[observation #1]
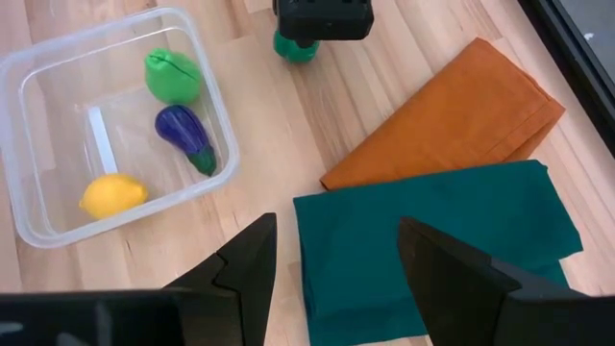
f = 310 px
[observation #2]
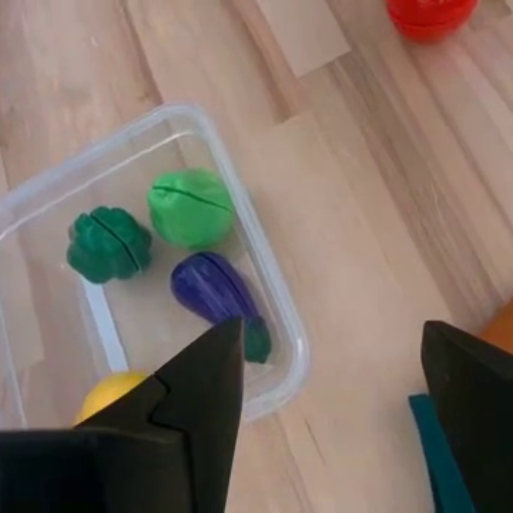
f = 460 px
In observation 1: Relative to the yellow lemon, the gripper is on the right.
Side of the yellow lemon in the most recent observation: left.
